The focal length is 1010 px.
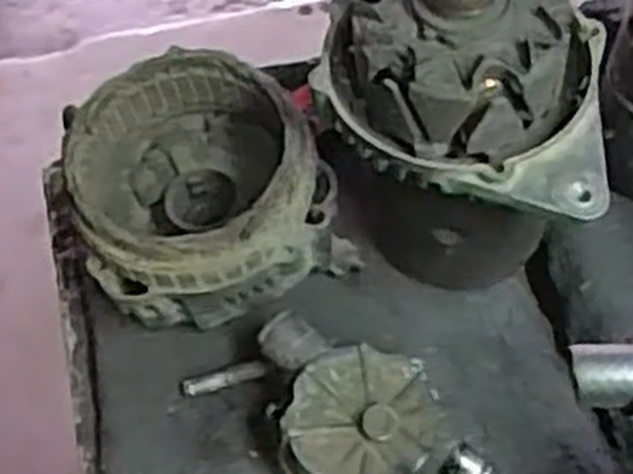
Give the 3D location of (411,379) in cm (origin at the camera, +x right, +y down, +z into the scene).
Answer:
(5.2, 7.5, 54.0)

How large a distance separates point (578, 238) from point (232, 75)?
24.0cm

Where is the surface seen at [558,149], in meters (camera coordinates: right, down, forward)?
(0.116, -0.042, 0.467)

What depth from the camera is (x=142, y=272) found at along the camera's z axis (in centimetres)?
54.2

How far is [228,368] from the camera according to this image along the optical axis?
594mm

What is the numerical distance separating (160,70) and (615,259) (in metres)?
0.302

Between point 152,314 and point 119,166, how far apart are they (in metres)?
0.097

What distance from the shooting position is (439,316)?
61.0cm

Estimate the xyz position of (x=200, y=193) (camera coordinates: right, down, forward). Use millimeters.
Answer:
(-68, -28, 622)

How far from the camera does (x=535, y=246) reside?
623mm

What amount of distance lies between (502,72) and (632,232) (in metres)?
0.229

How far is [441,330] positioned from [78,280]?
0.232 meters

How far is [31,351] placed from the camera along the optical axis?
5.021ft

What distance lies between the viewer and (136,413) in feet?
1.957

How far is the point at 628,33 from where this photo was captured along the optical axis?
54.1 centimetres

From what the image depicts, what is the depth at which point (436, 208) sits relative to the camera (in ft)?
1.785

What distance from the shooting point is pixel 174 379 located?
1.985 ft
